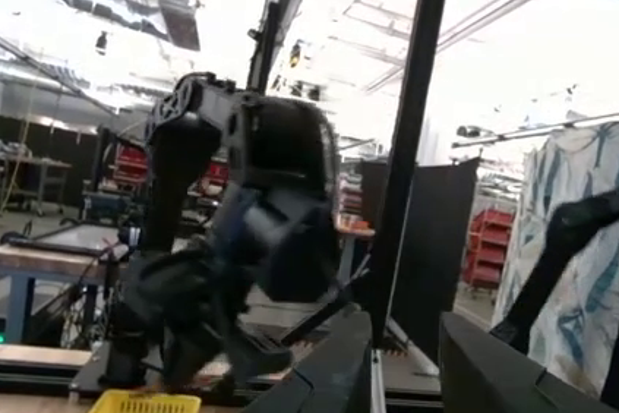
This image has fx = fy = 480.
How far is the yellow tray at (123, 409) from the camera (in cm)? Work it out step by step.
Physical span ≈ 11.8 cm
Opposite edges: (93, 408), (198, 411)
Apparent span = √((198 - 93)² + (411 - 408)²) = 105 px
Distance = focal length · physical span / apparent span = 480 · 11.8 / 105 = 53.9 cm
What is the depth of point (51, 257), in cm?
155.3
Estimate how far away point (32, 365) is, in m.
0.700
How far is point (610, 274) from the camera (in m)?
1.921
